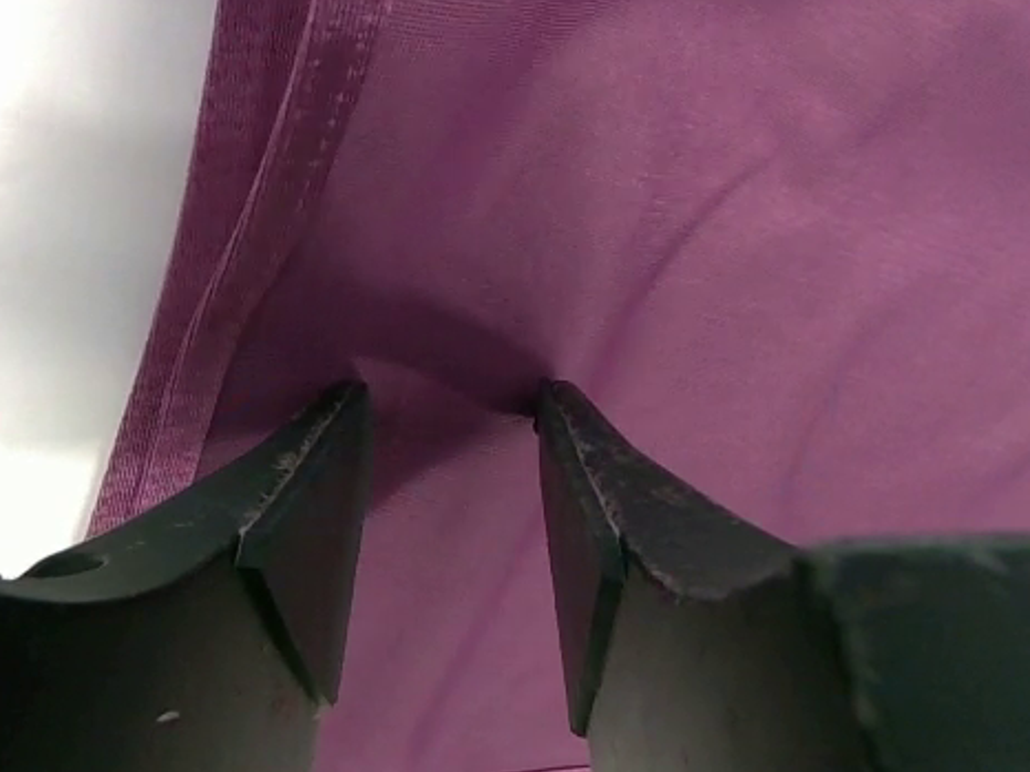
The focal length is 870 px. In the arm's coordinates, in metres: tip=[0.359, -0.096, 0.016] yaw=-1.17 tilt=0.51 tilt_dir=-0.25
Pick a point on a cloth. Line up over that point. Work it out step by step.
Cloth: pixel (653, 82)
Spot straight below the gripper: (451, 394)
Error right in the picture: about 0.034 m
Error up in the picture: about 0.051 m
Picture right, in the arm's axes = (cos(yaw), sin(yaw)) = (cos(-1.17), sin(-1.17)) = (0.390, -0.921)
Picture up, in the arm's axes = (-sin(yaw), cos(yaw)) = (0.921, 0.390)
Move = error right * picture right + error up * picture up = 0.034 * (0.390, -0.921) + 0.051 * (0.921, 0.390) = (0.060, -0.011) m
Target = tip + move = (0.359, -0.096) + (0.060, -0.011) = (0.419, -0.107) m
Distance to move = sqrt(0.060^2 + (-0.011)^2) = 0.061 m
Lined up to begin with (within 0.02 m)? 0.061 >= 0.02, so no
